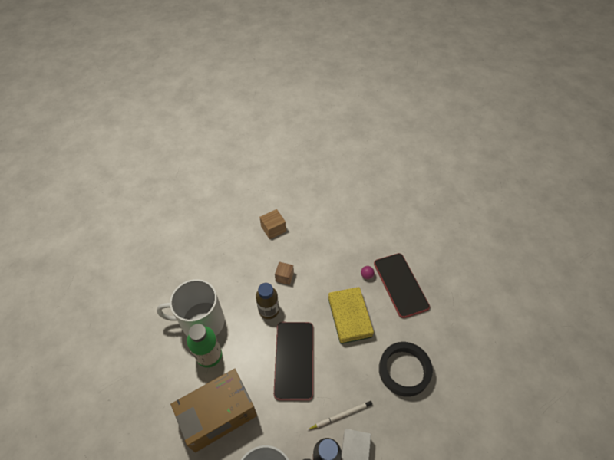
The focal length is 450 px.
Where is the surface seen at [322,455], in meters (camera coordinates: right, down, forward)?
(0.025, 0.352, 0.710)

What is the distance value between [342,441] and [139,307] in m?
0.505

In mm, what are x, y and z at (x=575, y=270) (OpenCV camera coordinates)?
(611, 92, 1036)

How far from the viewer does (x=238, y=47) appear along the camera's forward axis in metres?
1.524

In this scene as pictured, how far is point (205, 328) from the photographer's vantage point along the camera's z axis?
2.785 feet

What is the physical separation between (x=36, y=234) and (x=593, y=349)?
1.267 m

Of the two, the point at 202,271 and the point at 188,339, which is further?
the point at 202,271

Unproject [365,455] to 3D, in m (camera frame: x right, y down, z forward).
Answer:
(0.102, 0.392, 0.788)

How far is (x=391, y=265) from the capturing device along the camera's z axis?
103.3cm

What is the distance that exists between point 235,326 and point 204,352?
125 mm

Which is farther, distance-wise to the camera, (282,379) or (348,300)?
(348,300)

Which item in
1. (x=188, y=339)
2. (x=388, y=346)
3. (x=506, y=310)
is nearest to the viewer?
(x=188, y=339)

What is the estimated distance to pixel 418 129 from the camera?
1298 millimetres

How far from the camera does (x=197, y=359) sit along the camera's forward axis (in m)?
0.873

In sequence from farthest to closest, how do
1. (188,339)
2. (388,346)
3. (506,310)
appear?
(506,310)
(388,346)
(188,339)

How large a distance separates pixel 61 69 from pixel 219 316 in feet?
3.506

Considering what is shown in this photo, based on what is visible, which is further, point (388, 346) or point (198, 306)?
point (198, 306)

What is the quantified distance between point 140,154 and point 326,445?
2.955 feet

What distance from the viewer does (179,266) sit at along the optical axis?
1.042m

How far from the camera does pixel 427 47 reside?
152.6cm

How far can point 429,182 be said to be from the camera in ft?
3.887

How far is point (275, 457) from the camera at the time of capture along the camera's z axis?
2.484 ft

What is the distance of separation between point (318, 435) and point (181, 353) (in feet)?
1.035
